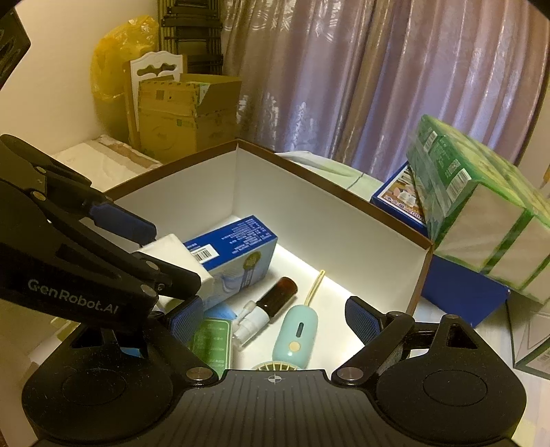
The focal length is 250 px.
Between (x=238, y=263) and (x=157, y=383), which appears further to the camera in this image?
(x=238, y=263)

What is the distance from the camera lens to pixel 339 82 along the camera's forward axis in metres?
1.081

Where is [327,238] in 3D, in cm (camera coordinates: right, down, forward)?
(5.8, 0.0, 28.4)

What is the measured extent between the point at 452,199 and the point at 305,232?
0.170 meters

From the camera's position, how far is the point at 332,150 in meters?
1.326

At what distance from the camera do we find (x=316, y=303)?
277 mm

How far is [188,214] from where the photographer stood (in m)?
0.263

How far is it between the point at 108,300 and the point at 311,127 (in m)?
1.400

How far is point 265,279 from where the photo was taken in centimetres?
29.0

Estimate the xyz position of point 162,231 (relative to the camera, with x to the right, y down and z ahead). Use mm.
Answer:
(-113, -6, 245)

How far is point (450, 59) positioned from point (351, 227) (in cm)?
118.3

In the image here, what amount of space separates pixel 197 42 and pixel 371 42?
106.7 centimetres

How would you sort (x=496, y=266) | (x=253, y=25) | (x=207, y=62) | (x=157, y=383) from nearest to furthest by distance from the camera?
(x=157, y=383), (x=496, y=266), (x=253, y=25), (x=207, y=62)

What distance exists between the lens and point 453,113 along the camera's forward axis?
89.3 centimetres

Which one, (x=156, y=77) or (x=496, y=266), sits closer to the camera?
(x=496, y=266)

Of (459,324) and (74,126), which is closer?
(459,324)

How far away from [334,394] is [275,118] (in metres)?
1.571

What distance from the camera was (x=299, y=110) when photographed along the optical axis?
128.6cm

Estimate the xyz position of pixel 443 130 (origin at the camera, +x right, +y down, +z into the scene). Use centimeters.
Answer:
(24.6, -15.7, 29.3)

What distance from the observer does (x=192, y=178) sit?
0.793ft

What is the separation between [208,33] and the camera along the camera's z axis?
4.151ft

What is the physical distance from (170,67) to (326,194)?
1305 mm

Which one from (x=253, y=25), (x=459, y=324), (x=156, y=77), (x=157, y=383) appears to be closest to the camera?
(x=157, y=383)
